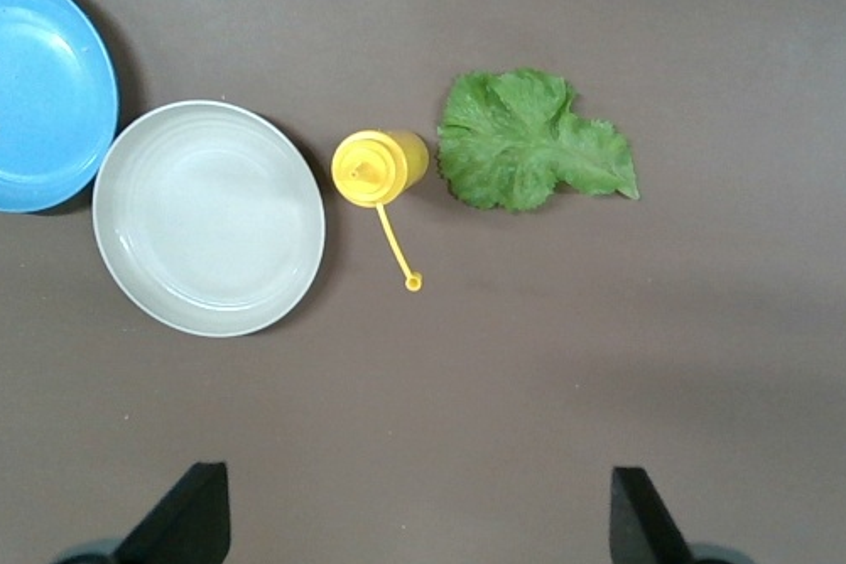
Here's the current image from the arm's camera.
- Which side of the yellow squeeze bottle located at (375, 164), left or right in the camera view, faces away from the green lettuce leaf?
= left
- To move the green lettuce leaf onto the spot of the yellow squeeze bottle located at (375, 164) by the shortest path, which way does it go in the image, right or left?
= left
